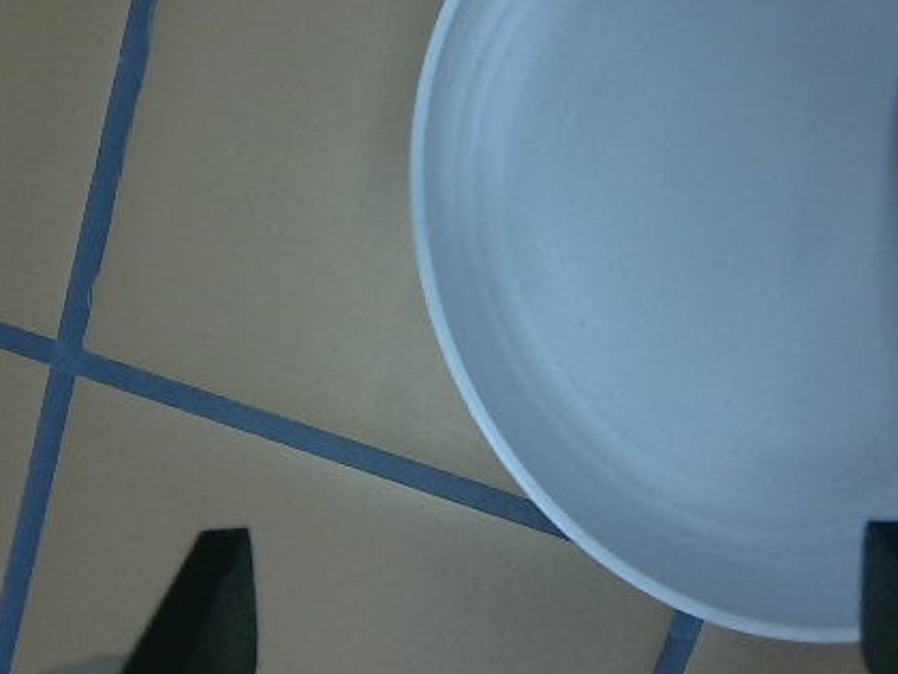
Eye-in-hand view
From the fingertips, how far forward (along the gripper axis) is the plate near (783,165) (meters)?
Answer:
The remaining forward travel before the fingers are even with the plate near (783,165) is 0.137 metres.
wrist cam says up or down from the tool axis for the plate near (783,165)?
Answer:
In the wrist camera frame, the gripper points at the plate near (783,165) by going up.
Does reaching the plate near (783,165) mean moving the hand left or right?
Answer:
In the photo, the plate near (783,165) is found to the right of the gripper.
